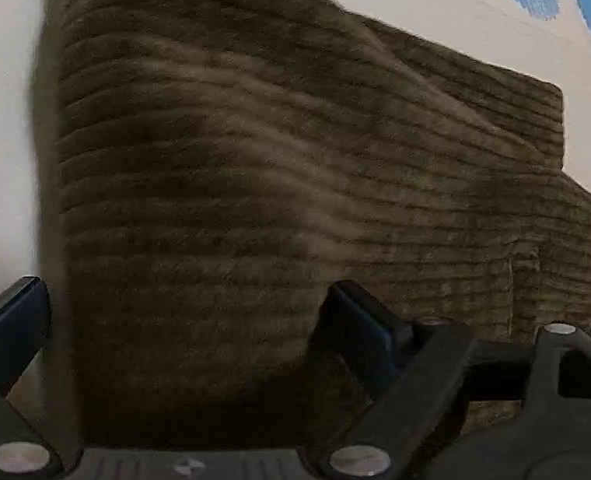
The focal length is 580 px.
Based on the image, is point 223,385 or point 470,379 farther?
point 223,385

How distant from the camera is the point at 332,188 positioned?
0.159 meters

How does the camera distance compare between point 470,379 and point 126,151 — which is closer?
point 470,379

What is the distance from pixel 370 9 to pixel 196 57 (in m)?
0.166

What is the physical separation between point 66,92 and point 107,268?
4.2 centimetres

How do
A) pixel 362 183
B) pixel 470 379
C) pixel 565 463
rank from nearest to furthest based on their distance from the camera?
pixel 565 463, pixel 470 379, pixel 362 183

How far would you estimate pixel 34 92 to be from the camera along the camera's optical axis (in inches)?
5.79

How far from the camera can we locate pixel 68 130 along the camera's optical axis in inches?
4.94

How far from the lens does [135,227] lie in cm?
12.4

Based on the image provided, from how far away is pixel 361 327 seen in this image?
12.7cm

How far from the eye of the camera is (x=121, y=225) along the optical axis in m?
0.124

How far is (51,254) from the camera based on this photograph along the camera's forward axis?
0.147 meters

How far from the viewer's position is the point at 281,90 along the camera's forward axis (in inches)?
5.81

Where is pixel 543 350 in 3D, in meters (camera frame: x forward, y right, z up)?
(0.092, 0.043, -0.020)

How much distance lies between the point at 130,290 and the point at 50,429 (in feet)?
0.159

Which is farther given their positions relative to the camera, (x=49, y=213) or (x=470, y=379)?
(x=49, y=213)

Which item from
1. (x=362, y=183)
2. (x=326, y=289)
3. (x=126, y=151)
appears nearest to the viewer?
(x=126, y=151)

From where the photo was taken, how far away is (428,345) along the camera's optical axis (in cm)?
9.8

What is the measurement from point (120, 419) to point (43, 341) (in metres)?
0.026

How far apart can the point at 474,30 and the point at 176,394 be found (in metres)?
0.316

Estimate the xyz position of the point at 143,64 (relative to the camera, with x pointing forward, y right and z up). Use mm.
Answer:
(123, -34, 39)

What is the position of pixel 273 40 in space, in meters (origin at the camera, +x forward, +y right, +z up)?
(0.144, -0.005, 0.051)
